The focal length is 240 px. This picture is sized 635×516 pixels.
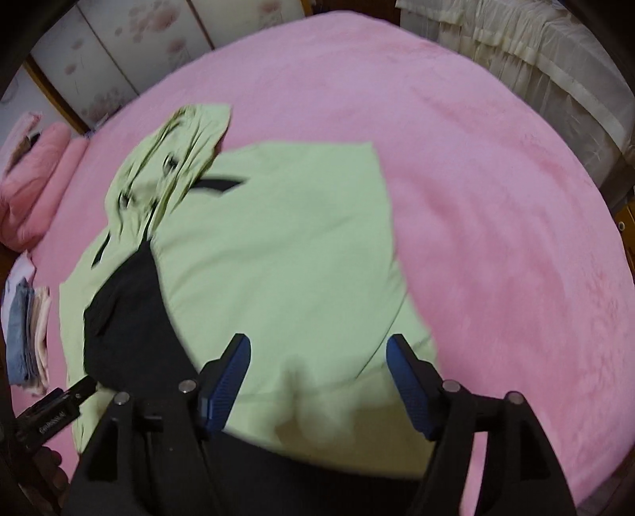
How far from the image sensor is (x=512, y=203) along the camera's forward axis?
0.18 meters

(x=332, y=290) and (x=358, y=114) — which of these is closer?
(x=332, y=290)

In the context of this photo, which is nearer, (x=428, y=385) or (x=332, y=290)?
(x=428, y=385)

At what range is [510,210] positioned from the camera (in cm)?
17.6

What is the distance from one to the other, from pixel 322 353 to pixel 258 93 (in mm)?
454

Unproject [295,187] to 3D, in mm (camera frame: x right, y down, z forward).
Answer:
(-23, -84, 231)

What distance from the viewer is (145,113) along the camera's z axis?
1.841ft

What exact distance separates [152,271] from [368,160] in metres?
0.28

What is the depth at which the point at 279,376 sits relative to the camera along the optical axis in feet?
0.58

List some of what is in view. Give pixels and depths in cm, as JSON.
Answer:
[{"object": "garment", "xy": [131, 318], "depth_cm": 23.0}]

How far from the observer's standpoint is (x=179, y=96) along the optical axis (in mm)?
507

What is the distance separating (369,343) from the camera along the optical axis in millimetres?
169

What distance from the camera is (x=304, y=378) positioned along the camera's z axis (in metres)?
0.17

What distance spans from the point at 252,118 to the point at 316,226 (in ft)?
0.83

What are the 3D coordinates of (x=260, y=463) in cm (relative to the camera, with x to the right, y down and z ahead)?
(-4.7, 15.8, 15.2)

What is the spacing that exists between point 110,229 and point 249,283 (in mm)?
313

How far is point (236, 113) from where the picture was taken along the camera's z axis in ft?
1.12

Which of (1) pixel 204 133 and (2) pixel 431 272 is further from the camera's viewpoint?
(1) pixel 204 133
